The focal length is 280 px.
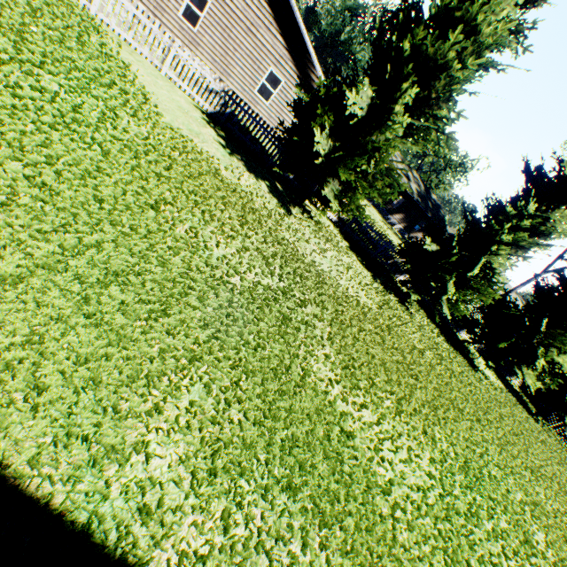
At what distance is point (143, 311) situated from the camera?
3.57 meters

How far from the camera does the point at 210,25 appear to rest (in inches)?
591

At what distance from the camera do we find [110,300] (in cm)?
336

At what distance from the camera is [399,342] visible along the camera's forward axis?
9773 mm

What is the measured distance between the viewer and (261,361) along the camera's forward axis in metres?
4.50

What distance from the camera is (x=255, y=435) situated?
3580 mm

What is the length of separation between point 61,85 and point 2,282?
4852 millimetres

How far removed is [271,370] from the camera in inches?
178

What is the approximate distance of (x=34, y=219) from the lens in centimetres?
330

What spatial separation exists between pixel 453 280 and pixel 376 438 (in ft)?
29.3

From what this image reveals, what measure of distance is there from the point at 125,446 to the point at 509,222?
1385cm

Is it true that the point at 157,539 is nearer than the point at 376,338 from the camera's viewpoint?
Yes

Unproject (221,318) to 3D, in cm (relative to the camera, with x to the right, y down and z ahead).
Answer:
(-97, 55, 445)

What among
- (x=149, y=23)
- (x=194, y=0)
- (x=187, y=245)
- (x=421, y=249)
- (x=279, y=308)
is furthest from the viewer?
(x=194, y=0)

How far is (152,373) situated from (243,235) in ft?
13.5

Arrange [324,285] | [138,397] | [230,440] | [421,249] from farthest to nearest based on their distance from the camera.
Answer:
[421,249], [324,285], [230,440], [138,397]

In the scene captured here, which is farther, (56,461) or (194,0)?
(194,0)

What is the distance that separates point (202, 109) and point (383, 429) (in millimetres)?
12204

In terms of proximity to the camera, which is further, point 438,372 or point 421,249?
point 421,249

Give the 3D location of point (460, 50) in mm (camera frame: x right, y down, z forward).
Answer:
(4466, -5877, 7164)

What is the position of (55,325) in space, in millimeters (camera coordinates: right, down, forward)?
(-2255, 416, 2803)

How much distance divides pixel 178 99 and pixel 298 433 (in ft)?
35.8

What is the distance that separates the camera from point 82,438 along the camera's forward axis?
2.43 metres
